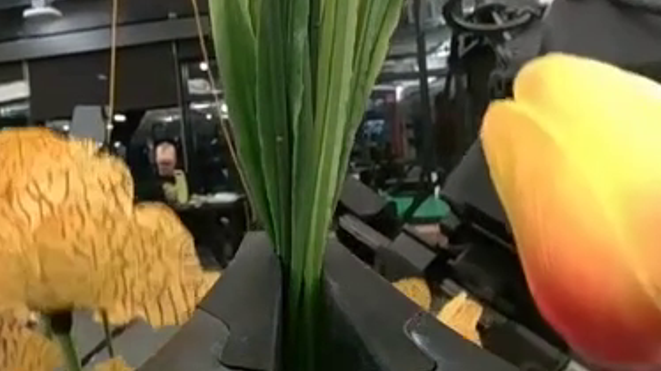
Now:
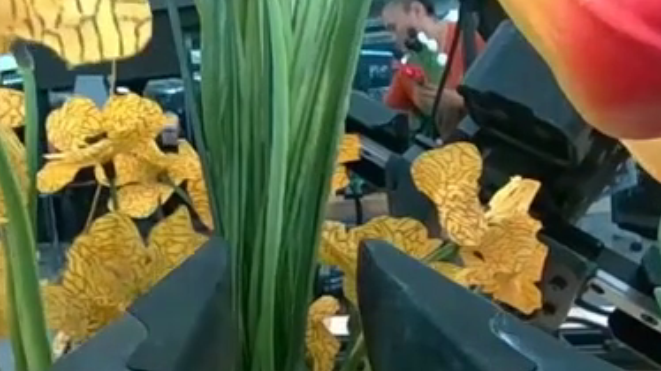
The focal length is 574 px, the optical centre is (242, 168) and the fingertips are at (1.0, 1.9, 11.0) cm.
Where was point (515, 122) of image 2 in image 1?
[495, 223]
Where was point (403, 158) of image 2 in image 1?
[393, 246]
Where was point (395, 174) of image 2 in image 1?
[385, 261]
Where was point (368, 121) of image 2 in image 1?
[361, 210]
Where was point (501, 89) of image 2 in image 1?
[475, 202]
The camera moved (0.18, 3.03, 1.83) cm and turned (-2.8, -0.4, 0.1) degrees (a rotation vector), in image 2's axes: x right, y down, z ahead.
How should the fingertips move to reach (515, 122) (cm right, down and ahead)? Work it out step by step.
Same point in image 1: (495, 223)
Lens distortion: small
Corrected for the turn = (495, 223) rotated by (2.8, 0.4, -0.1) degrees = (499, 194)
Disparity in y = 194 - 122 = 72 px
Pixels from centre = 194 - 168 = 26 px
Depth = (focal length × move down - pixels from centre × move ahead) / disparity = (574 × 3.03 - 26 × 1.83) / 72 = (1739.22 - 47.58) / 72 = 1691.64 / 72 = 23.5 cm
Right of the camera = (x - centre x) × depth / focal length = (515 - 242) × 23.5 / 574 = 11.2 cm
Down from the camera = (y - centre y) × depth / focal length = (122 - 168) × 23.5 / 574 = -1.9 cm
From the fingertips = (right, down, depth) - fingertips = (11.2, -1.9, 23.5) - (1.0, 1.9, 11.0) = (10.2, -3.8, 12.5) cm
Between the fingers? no
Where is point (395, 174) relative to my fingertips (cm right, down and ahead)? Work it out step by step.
Same point in image 1: (385, 261)
Lens distortion: small
Corrected for the turn = (385, 261) rotated by (2.8, 0.4, -0.1) degrees = (388, 232)
Disparity in y = 232 - 174 = 58 px
Pixels from centre = 232 - 168 = 64 px
Depth = (focal length × move down - pixels from centre × move ahead) / disparity = (574 × 3.03 - 64 × 1.83) / 58 = (1739.22 - 117.12) / 58 = 1622.1 / 58 = 28.0 cm
Right of the camera = (x - centre x) × depth / focal length = (395 - 242) × 28.0 / 574 = 7.5 cm
Down from the camera = (y - centre y) × depth / focal length = (174 - 168) × 28.0 / 574 = 0.3 cm
From the fingertips = (right, down, depth) - fingertips = (7.5, 0.3, 28.0) - (1.0, 1.9, 11.0) = (6.5, -1.6, 17.0) cm
Between the fingers? no
